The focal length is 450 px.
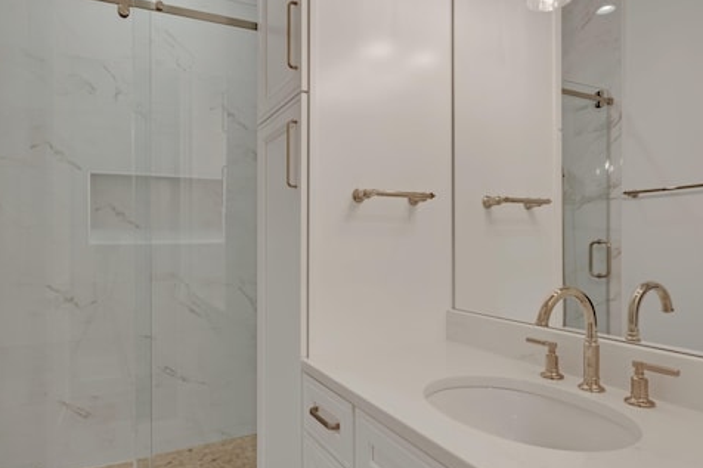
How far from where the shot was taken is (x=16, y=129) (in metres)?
2.24

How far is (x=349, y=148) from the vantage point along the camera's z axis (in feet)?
4.41

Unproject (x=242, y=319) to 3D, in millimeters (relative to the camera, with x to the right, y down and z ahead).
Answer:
(-568, 456, 2435)

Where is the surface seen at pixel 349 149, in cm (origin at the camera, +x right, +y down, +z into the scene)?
(0, -25, 135)

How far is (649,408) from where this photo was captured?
2.62 ft

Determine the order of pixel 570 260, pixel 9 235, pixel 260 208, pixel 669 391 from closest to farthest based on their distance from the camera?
pixel 669 391 < pixel 570 260 < pixel 260 208 < pixel 9 235

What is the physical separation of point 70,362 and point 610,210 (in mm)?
2426

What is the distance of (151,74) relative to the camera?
2.29 metres

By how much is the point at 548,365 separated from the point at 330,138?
0.84 metres

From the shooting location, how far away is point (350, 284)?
134cm

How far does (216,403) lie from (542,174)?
6.43ft

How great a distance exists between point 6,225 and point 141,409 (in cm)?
105

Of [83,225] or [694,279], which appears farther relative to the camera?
[83,225]

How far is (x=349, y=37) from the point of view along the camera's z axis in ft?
4.44

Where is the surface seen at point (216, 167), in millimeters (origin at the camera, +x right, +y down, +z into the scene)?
(-687, -340, 2392)

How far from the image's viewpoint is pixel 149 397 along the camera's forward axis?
2.21 metres

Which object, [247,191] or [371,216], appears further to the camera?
[247,191]

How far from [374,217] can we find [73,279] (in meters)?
1.71

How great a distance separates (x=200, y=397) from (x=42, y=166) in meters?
1.35

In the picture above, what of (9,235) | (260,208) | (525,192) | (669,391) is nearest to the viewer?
(669,391)

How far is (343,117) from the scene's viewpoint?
1.34 metres

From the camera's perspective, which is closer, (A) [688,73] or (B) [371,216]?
(A) [688,73]

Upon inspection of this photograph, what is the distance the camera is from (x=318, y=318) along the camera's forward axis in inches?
51.0
